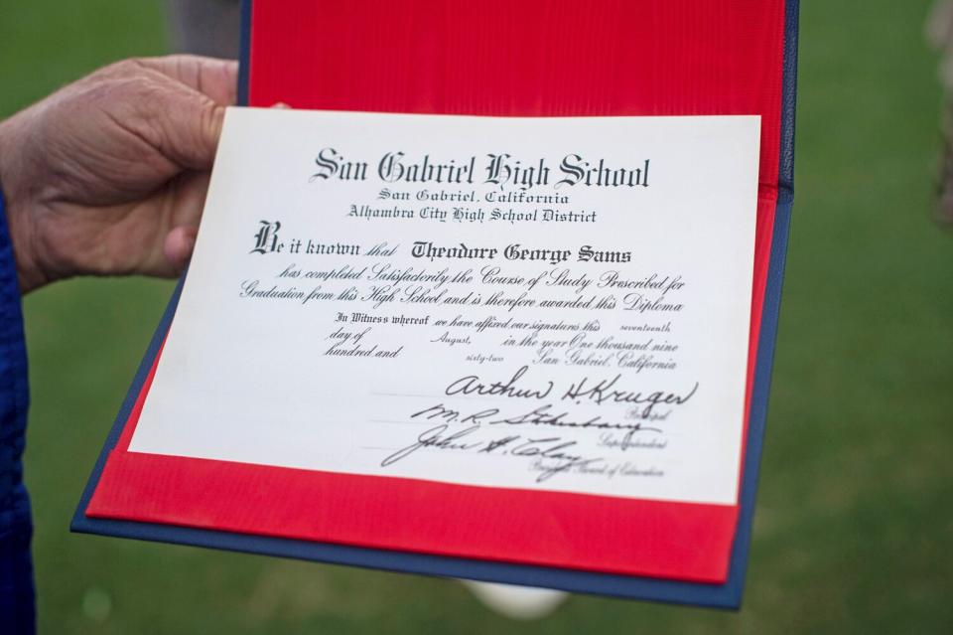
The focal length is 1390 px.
[request] What's the span of the white certificate paper along its longest direction?
Options: 912 mm | 213 mm | 441 mm
[reply] 213 mm
